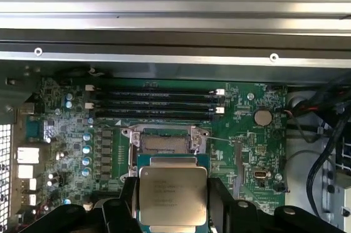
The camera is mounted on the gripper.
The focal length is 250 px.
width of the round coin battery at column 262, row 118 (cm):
2.2
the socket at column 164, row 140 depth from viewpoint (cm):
28.8
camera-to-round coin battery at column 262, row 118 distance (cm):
28.6
